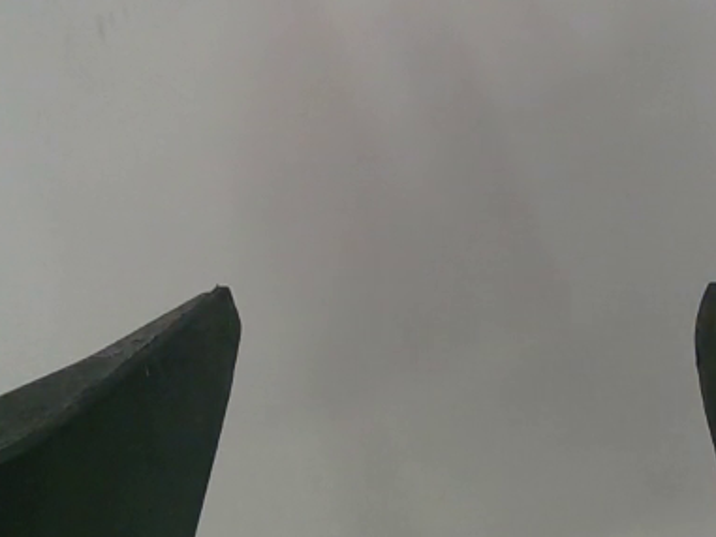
1. How far does point (615, 260) lie from the point of view of this shot (centimeters)?
24.0 cm
2. i need the depth for point (19, 348)
Measure in centimeters.
28.4 cm
3. Tell me how far it is between point (19, 348) and point (369, 64). Measure in centimeters.
15.2 cm
4. Nearer to camera: point (228, 248), or point (85, 419)?
point (85, 419)
